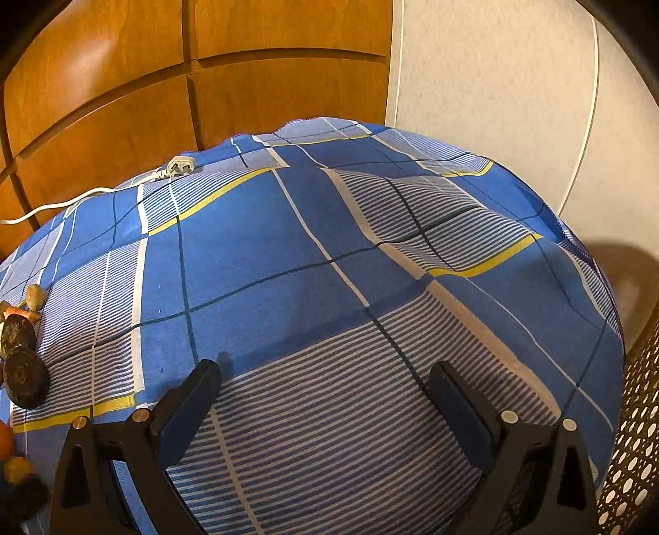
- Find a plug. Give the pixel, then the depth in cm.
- (179, 167), 25.0 cm
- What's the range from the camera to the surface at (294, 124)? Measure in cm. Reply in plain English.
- The distance from the camera to the surface at (294, 124) comes out to 38.3 cm.
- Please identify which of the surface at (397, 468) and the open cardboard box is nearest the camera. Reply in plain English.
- This photo doesn't show any open cardboard box.
